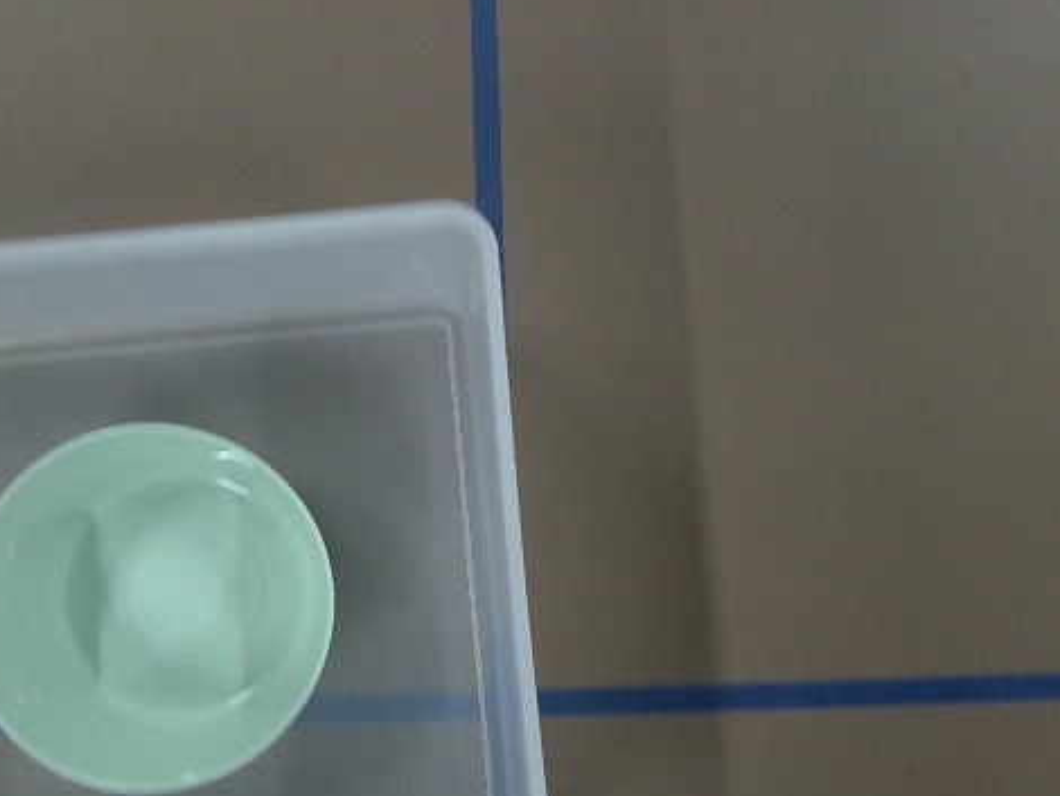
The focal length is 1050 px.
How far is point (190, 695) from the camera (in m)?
0.380
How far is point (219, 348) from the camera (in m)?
0.391
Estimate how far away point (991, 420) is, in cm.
39.0
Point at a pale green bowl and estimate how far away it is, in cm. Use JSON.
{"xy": [149, 582], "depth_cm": 38.3}
